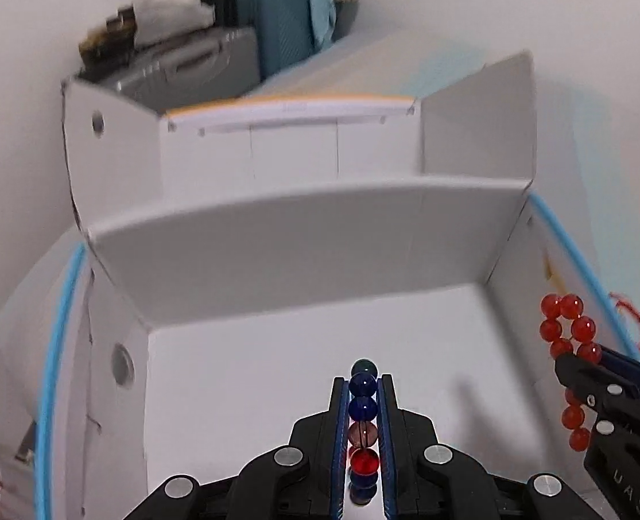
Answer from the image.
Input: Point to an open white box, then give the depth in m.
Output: column 306, row 251, 0.256 meters
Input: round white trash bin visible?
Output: No.
